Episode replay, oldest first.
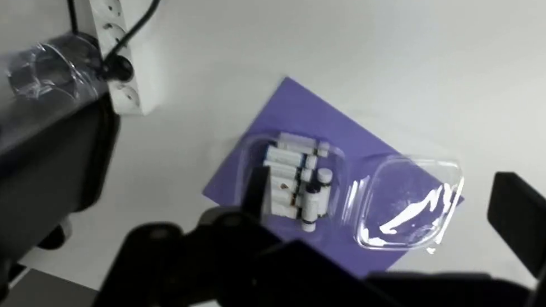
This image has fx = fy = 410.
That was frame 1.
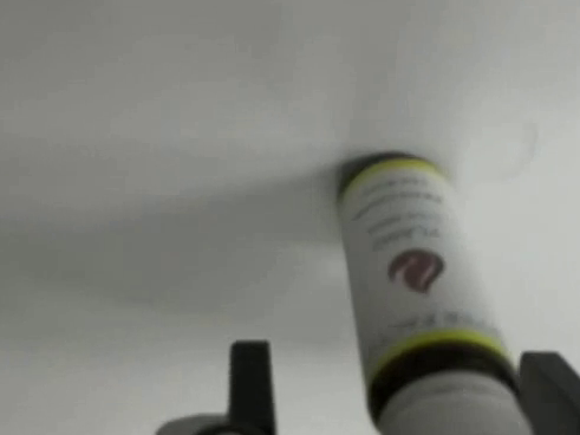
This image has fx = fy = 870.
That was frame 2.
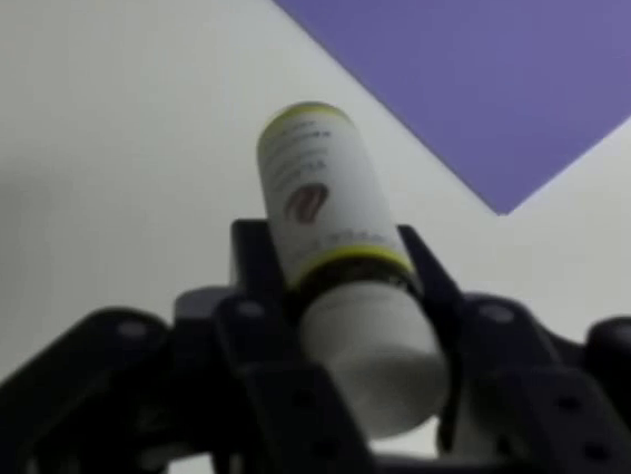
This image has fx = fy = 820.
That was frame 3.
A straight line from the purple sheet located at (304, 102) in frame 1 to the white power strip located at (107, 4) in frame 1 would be 0.285 m long.
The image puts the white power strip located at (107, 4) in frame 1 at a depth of 0.541 m.
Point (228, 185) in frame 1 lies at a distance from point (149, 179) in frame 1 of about 0.137 m.
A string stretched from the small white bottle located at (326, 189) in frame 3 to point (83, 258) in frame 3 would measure 0.202 m.
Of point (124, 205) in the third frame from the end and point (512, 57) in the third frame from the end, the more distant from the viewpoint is point (124, 205) in the third frame from the end.
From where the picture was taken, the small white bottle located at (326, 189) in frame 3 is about 0.162 m away.
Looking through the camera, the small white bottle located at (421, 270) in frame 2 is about 0.140 m away.
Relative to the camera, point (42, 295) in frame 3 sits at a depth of 0.344 m.
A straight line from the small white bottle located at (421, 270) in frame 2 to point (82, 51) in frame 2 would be 0.075 m long.
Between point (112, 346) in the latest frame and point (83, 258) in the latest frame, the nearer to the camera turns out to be point (112, 346) in the latest frame.
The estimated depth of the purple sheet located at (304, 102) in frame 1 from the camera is 0.575 m.
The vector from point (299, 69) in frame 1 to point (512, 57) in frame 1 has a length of 0.273 m.
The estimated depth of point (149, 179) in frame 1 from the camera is 0.703 m.
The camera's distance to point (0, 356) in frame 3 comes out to 0.355 m.
